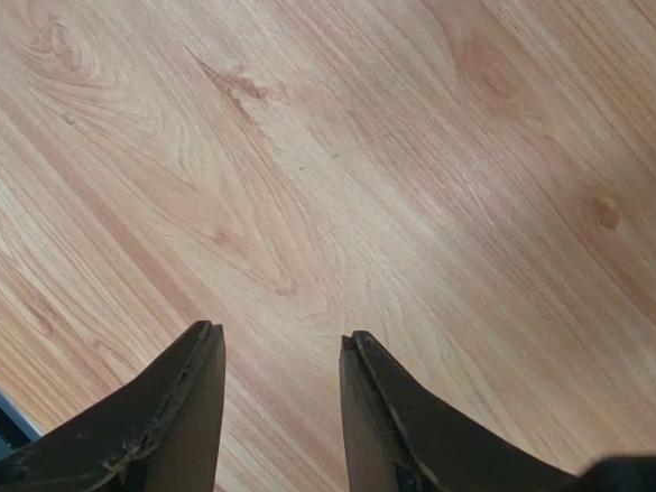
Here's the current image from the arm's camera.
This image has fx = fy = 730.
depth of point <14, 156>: 26.5 cm
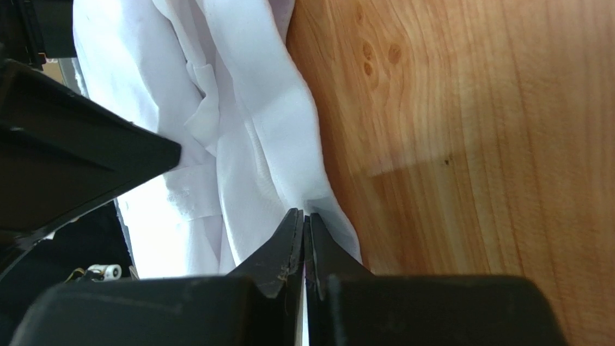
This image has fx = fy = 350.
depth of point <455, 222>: 9.7 cm
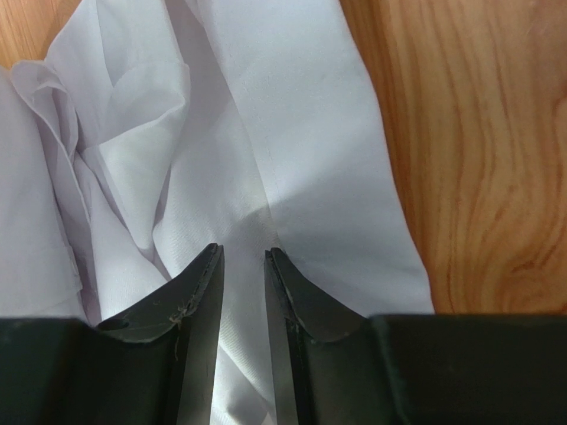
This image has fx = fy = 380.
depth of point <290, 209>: 13.4 cm
